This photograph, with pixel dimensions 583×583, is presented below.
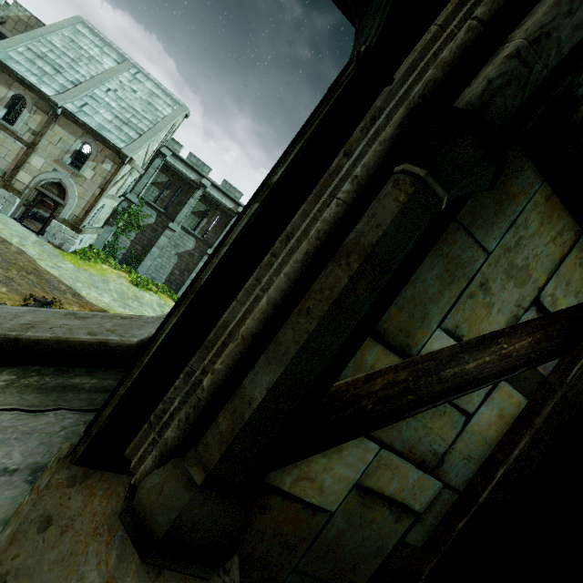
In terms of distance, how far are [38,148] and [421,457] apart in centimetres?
2489

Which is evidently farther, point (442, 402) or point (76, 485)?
point (442, 402)

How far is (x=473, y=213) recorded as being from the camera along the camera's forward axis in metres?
1.34

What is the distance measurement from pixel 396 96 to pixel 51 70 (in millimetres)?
26082

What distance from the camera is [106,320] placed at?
2100 mm

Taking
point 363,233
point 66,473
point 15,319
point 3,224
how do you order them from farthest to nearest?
point 3,224, point 15,319, point 66,473, point 363,233

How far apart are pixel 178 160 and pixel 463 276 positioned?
26.9m

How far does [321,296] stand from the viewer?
96 cm

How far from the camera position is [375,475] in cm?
156

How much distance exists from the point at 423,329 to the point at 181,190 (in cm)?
2667

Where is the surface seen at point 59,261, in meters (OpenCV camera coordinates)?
(-13.84, -1.77, 17.41)

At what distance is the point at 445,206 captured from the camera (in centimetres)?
108

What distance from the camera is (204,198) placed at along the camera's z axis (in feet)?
82.3

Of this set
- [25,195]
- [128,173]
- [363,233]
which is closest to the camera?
[363,233]

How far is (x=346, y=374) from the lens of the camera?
134cm

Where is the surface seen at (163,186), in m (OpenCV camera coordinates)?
(-10.58, -8.70, 24.09)

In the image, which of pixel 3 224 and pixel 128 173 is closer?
pixel 3 224

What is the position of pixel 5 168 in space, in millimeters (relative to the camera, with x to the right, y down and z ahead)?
(-17322, -7408, 17625)

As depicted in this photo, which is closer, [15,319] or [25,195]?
[15,319]

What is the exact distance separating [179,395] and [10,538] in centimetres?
54

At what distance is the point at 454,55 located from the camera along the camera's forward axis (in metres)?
0.93

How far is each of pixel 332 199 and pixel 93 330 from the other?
69.1 inches

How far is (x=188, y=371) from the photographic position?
1.10 meters
